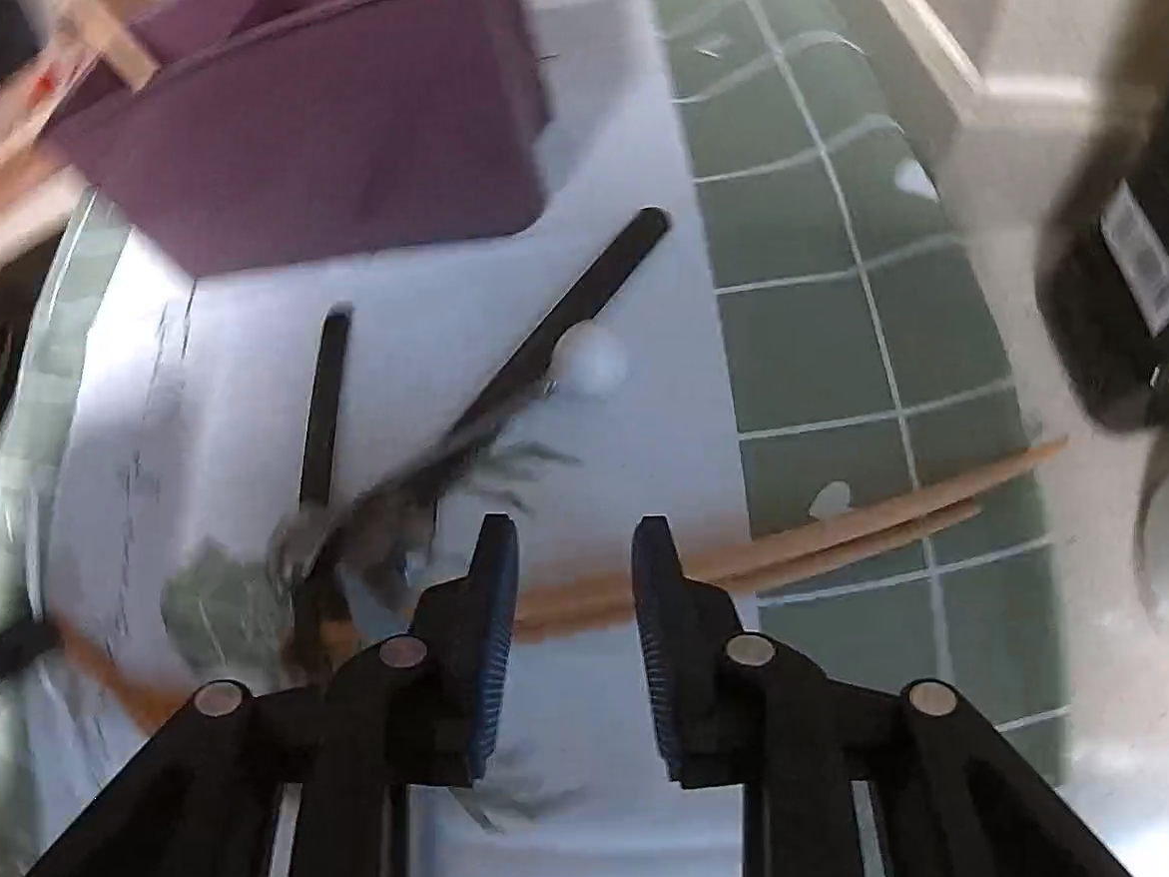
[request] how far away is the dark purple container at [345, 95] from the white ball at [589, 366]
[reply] 10.9 cm
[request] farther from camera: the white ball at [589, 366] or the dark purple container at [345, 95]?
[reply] the white ball
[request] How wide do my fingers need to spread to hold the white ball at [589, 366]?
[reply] 2.3 cm
